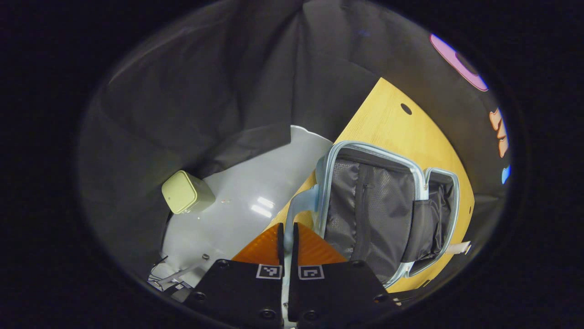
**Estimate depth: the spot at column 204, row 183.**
762 millimeters

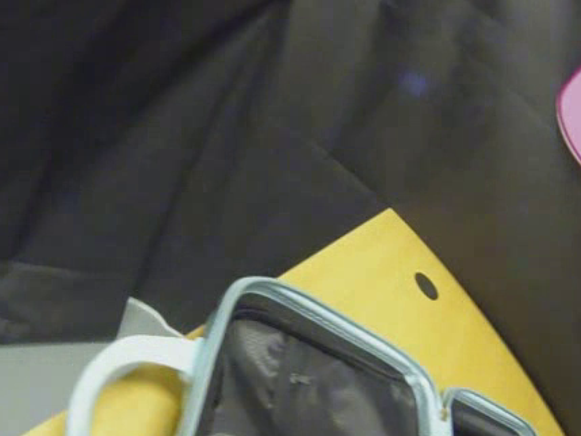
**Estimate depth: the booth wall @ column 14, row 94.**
432 millimeters

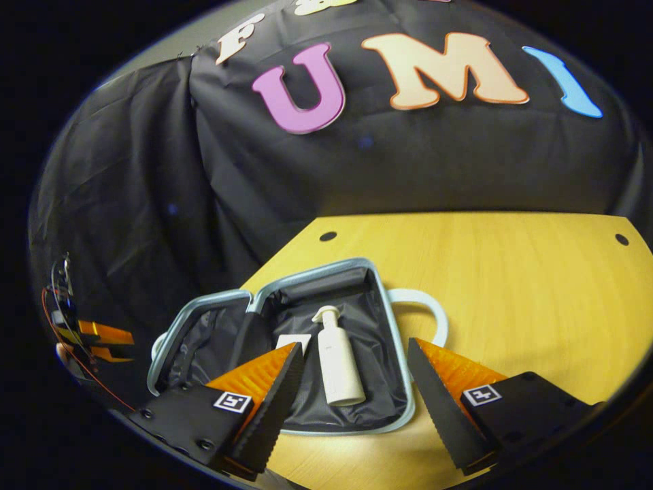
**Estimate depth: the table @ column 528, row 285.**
256 millimeters

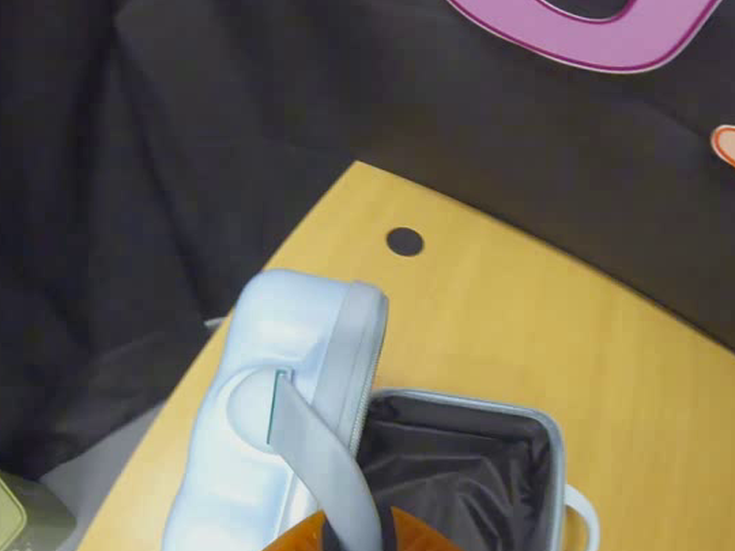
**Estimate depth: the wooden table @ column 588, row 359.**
539 millimeters

